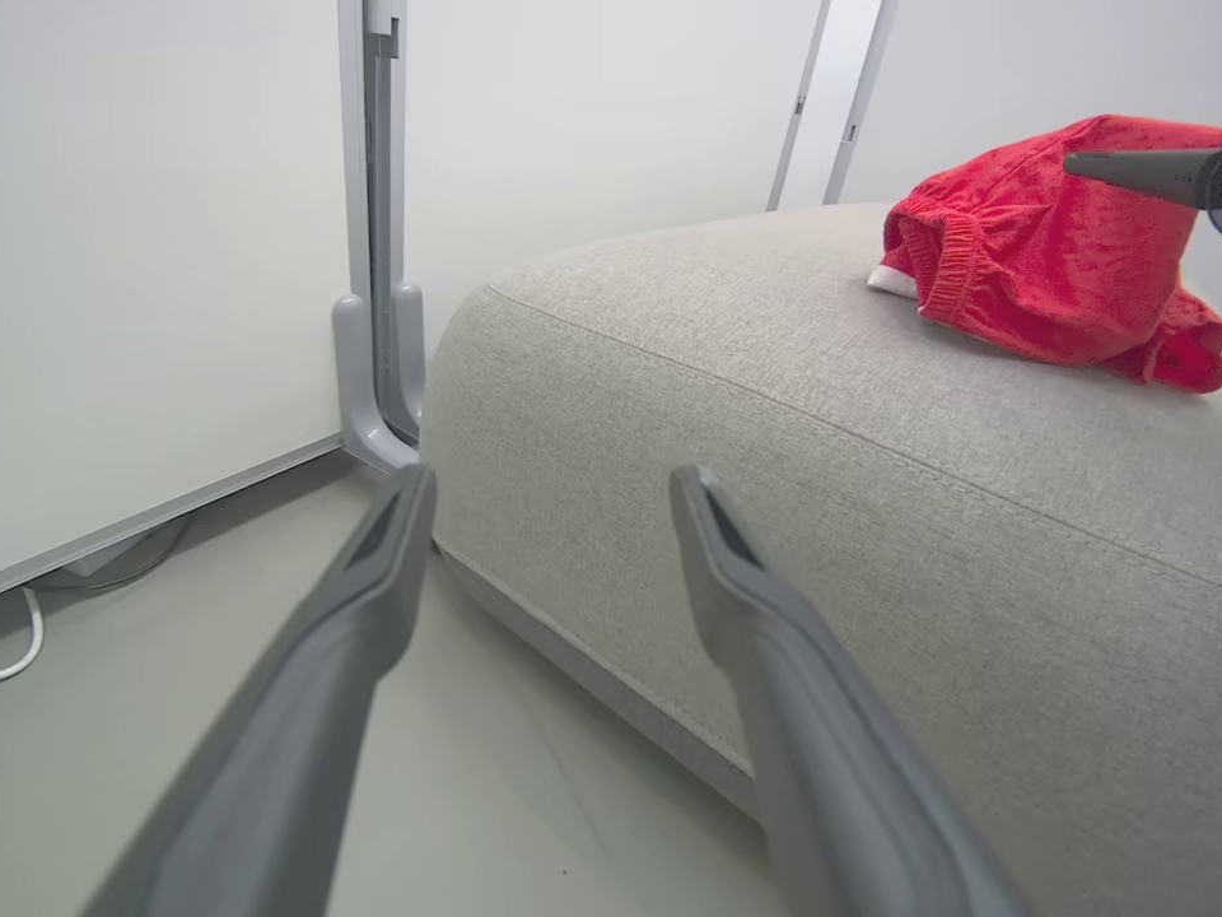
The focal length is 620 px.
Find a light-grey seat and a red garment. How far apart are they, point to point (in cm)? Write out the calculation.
Light-grey seat: at (1063, 539), depth ≈ 25.3 cm
Red garment: at (1040, 250), depth ≈ 32.7 cm
Gap in the image plane ≈ 15.2 cm
Depth gap = 32.7 − 25.3 = 7.4 cm
Straight-line distance = √(gap in the image plane² + depth gap²) = √(15.2² + 7.4²) = 16.9 cm
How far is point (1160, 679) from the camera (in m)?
0.231
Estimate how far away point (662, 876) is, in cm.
42.6
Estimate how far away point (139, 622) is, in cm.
55.7
